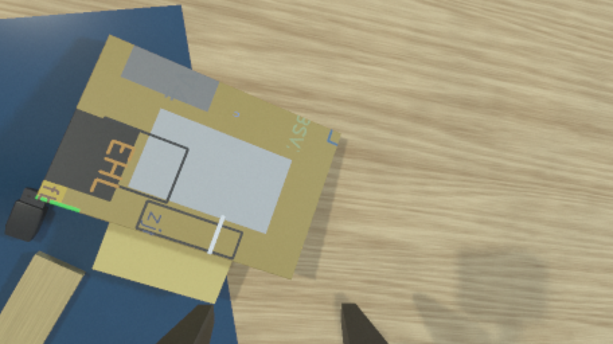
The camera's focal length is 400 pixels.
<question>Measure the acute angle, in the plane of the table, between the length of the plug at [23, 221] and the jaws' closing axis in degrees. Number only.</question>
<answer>64</answer>
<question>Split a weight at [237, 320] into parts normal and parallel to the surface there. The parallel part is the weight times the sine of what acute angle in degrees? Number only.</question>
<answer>2</answer>
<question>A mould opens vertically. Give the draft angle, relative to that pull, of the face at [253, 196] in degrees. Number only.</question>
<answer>76</answer>
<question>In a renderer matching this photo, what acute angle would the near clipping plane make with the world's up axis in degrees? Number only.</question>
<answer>75</answer>
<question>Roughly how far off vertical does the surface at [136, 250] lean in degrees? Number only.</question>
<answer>90</answer>
